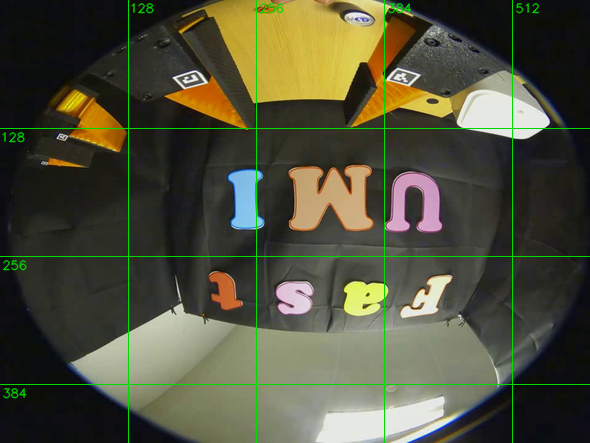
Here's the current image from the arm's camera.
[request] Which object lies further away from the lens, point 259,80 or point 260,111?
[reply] Point 260,111
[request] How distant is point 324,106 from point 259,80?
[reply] About 13.5 in
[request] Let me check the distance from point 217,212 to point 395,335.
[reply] About 87.5 in
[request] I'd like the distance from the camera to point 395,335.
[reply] About 63.4 in
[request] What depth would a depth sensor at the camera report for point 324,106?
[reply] About 28.7 in
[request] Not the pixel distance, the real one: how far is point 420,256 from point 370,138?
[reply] About 25.9 in
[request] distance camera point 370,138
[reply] About 28.7 in
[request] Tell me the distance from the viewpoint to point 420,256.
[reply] About 30.6 in
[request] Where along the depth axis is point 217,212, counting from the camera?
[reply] About 32.2 in
